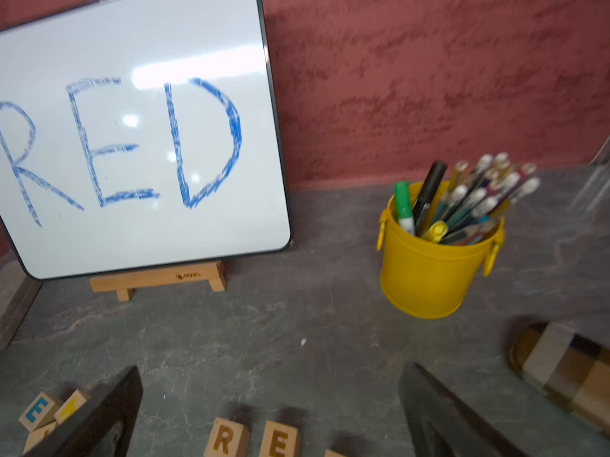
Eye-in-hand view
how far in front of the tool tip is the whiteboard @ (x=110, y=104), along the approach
Something like 28.2 centimetres.
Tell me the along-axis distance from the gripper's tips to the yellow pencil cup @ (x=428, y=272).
Around 15.5 centimetres forward.
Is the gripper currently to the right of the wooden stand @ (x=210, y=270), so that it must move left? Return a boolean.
True
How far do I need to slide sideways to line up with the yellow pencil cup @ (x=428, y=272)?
About 15.6 centimetres right, I think.
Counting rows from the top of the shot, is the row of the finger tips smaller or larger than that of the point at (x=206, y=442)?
The row number is smaller for the finger tips.
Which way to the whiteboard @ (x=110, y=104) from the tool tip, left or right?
The answer is left.
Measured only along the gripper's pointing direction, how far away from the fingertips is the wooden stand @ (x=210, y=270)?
Looks like 22.8 centimetres.
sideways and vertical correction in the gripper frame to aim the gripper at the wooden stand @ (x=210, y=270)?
Shift 7.7 centimetres left and 11.0 centimetres down.
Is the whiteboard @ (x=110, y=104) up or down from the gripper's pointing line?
You'd move up.
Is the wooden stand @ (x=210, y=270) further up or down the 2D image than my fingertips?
In the 2D image, the wooden stand @ (x=210, y=270) appears further up.
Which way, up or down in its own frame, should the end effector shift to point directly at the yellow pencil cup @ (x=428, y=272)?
Move the gripper down.
